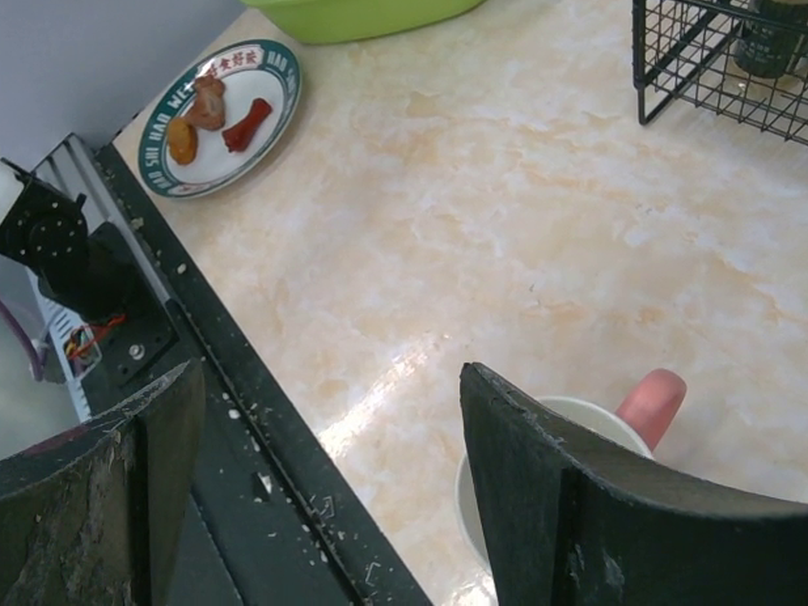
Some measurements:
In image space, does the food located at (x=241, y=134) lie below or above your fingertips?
Above

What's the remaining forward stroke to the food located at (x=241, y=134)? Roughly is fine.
Approx. 16 inches

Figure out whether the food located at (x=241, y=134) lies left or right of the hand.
Left

